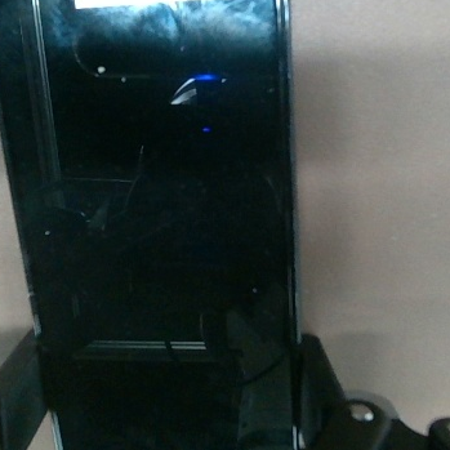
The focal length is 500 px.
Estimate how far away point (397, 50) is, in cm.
12.4
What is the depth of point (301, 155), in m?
0.131
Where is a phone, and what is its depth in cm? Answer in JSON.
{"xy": [139, 57], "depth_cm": 11.3}
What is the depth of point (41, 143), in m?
0.119
